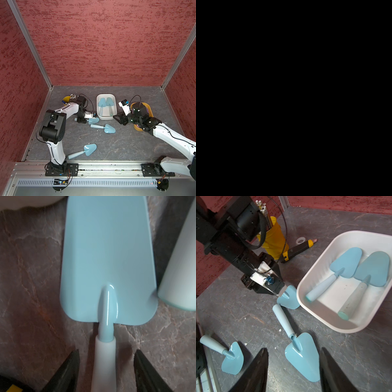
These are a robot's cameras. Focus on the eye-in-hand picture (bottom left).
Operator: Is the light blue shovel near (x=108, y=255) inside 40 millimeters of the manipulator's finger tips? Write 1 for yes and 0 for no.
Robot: 0
